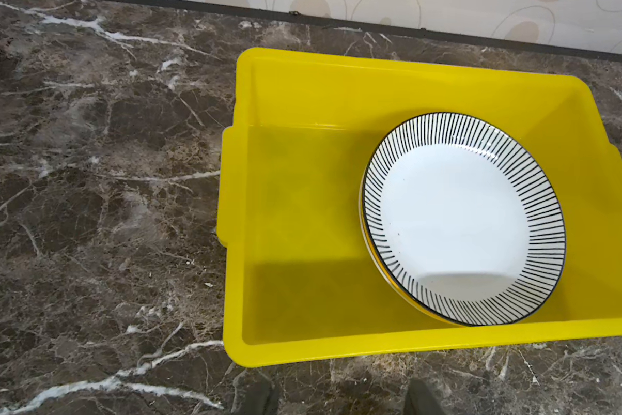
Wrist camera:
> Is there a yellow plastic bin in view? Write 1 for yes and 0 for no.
1
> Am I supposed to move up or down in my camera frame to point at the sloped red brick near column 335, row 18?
Not in the image
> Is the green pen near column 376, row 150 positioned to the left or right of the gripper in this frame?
Not found
